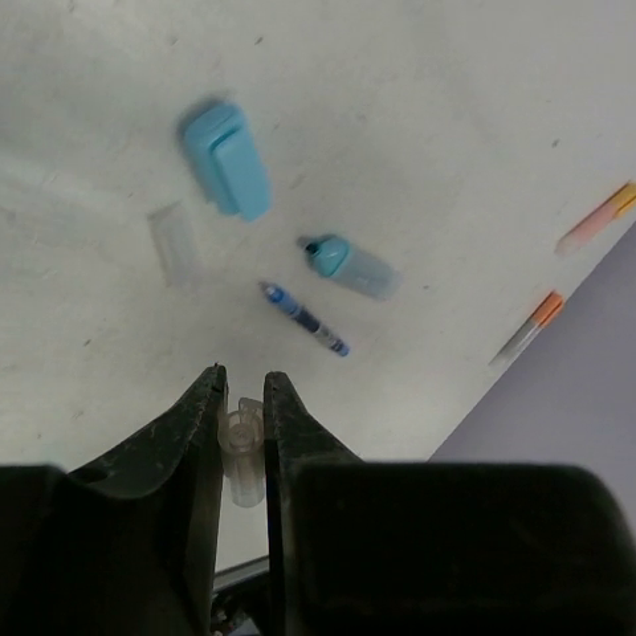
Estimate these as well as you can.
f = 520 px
Query: Length of the light blue highlighter at column 220, row 149? Round it.
Result: 5 cm
Query: Which is farther from the spot the photo was taken from, the thin blue pen or the pink highlighter at column 624, row 199?
A. the thin blue pen
B. the pink highlighter
Result: B
Query: how wide the light blue highlighter at column 220, row 149 is?
A. 4 cm
B. 14 cm
C. 8 cm
D. 2 cm
Result: D
